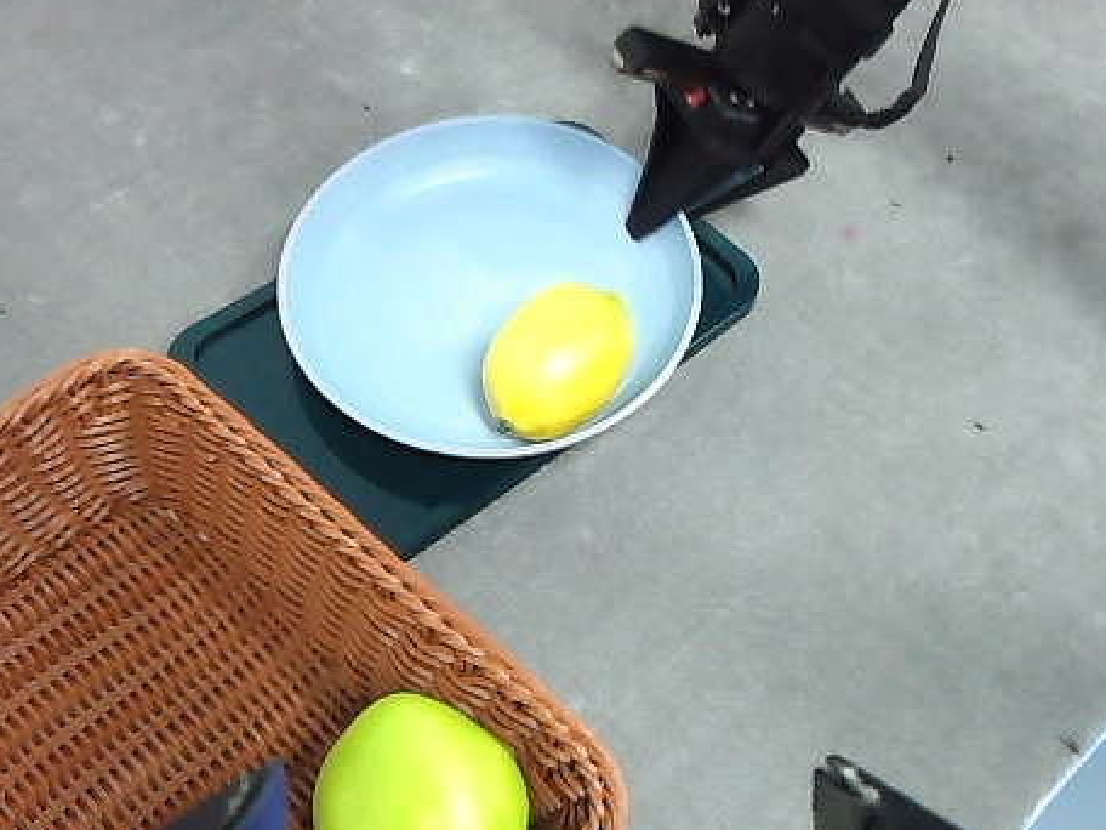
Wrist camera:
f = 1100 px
> I'm wondering whether the lemon at (x=561, y=357) is less wide than 150 mm. Answer in JSON.
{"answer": true}
> The plate at (x=413, y=258) or the wicker basket at (x=27, y=573), farther from camera? Answer in JSON.
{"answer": "plate"}
> Any idea how far the wicker basket at (x=27, y=573) is from the lemon at (x=561, y=357), in mm? Answer in JSON.
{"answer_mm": 242}
> What is the distance between the camera and the lemon at (x=561, y=357), in mm? Answer in JSON.
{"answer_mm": 476}
